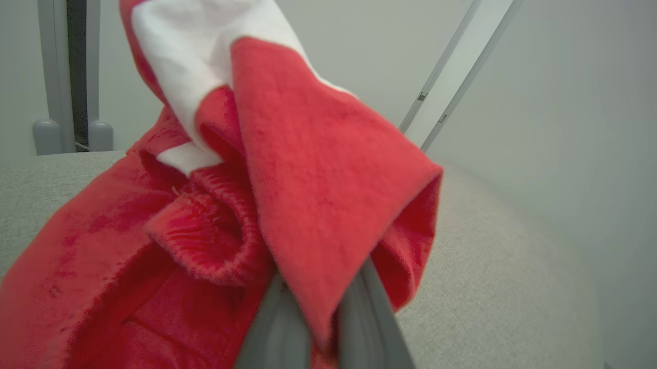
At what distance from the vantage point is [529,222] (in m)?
0.578

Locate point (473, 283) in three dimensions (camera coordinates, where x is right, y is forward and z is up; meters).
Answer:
(0.177, 0.297, -0.121)

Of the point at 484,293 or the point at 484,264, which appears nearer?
the point at 484,293

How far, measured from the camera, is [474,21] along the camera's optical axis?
33.97 inches

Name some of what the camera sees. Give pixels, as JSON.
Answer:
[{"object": "clothing", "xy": [317, 195]}]

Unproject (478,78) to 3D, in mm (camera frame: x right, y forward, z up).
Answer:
(504, 820, 350)

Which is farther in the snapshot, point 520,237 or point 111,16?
point 520,237

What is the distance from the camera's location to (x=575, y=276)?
17.34 inches

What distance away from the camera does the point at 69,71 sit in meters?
0.395

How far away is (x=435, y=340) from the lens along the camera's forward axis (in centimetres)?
21.0

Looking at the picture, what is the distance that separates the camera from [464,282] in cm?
29.1

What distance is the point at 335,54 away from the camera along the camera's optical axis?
2.249 ft

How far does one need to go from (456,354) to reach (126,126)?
64.7 centimetres

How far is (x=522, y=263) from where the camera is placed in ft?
1.294

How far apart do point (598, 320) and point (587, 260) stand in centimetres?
30.0

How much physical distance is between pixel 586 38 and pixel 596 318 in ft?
2.048

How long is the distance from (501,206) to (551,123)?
0.994 ft

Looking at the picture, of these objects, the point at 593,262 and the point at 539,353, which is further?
the point at 593,262
